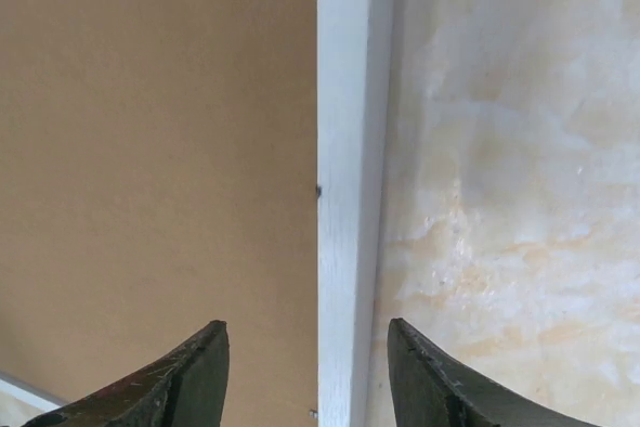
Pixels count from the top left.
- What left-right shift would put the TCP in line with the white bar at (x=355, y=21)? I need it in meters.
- Probably 0.016 metres to the right.
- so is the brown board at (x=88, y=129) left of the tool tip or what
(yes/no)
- yes
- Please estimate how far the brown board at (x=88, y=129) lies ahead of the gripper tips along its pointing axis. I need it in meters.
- Around 0.124 metres to go.
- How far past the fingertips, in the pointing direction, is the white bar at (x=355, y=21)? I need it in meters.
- Roughly 0.080 metres.
